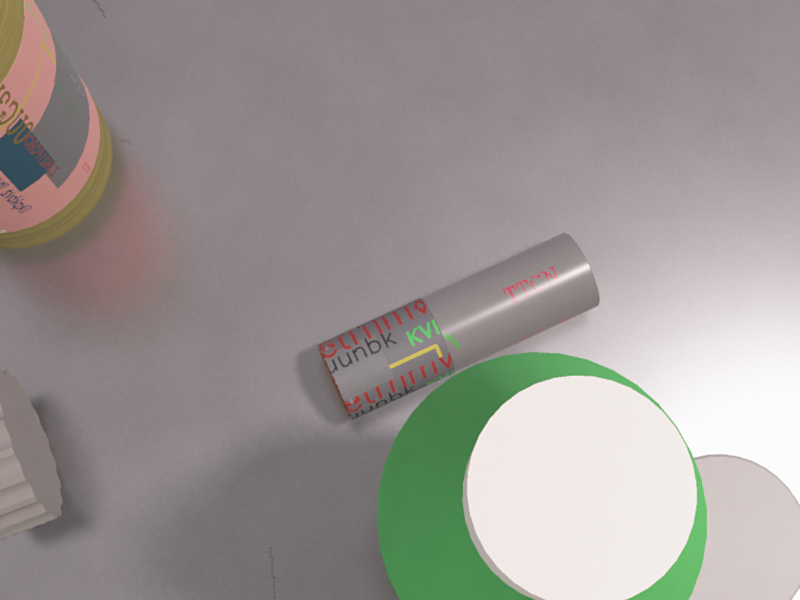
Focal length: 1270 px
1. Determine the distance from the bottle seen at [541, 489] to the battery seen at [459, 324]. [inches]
about 5.8 inches
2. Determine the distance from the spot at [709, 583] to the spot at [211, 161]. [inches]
about 6.6 inches
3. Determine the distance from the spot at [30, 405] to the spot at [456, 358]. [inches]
about 4.3 inches
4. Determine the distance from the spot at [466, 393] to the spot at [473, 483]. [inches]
about 1.7 inches
